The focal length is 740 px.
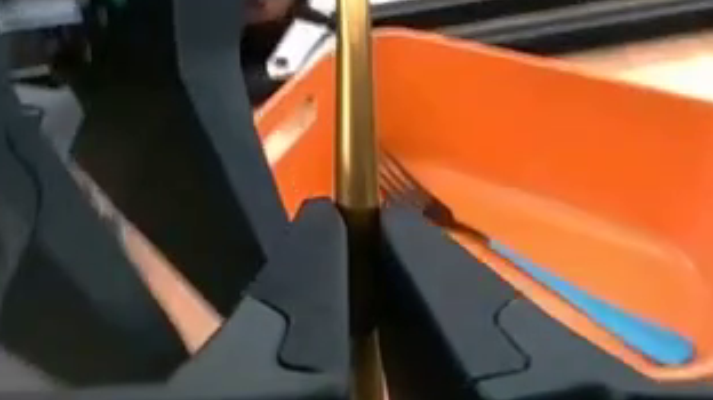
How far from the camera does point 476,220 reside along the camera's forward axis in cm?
38.3

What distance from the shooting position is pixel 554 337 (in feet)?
0.232

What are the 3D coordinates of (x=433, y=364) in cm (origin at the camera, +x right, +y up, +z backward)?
(0.7, -1.6, -7.6)

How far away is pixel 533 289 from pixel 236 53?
245 mm

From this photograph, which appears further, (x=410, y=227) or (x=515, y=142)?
(x=515, y=142)

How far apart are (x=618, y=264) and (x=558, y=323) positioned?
304 mm

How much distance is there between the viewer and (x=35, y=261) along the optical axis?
0.101 m

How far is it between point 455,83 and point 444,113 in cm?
1.8

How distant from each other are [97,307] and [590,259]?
297mm

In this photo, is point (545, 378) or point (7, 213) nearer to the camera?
point (545, 378)

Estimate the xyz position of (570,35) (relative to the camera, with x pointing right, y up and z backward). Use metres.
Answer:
(0.136, 0.106, -0.485)

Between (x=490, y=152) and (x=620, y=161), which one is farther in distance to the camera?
(x=490, y=152)

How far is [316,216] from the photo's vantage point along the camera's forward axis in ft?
0.324

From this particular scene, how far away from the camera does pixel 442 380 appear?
74mm

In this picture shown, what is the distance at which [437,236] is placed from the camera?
9.3 cm

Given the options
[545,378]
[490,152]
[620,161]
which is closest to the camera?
[545,378]

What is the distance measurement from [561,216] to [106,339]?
0.308 meters

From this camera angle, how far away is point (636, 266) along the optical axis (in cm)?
35.8

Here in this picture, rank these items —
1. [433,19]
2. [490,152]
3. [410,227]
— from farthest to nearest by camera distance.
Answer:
[433,19], [490,152], [410,227]

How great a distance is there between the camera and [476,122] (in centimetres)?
38.3

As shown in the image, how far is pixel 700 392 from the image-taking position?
1.60 inches

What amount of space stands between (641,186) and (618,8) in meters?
0.195

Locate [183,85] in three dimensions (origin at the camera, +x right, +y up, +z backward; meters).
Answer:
(-0.031, 0.020, -0.131)
